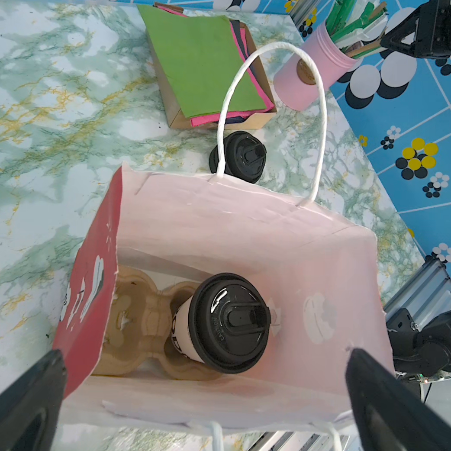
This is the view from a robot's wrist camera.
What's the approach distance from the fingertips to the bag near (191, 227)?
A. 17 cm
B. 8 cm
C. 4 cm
A.

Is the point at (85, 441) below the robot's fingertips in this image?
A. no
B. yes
B.

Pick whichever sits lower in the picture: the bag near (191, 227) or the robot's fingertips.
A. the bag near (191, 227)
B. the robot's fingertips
B.

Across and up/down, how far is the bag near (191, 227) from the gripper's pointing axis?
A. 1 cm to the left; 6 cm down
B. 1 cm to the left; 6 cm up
A.

